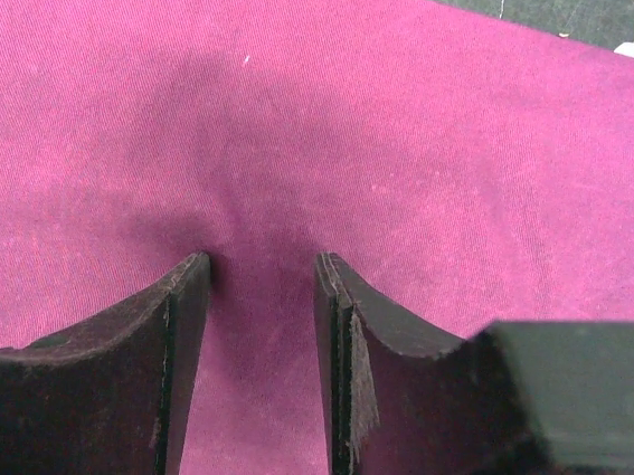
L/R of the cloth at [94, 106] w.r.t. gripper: Left.
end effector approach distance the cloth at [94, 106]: 3 centimetres.
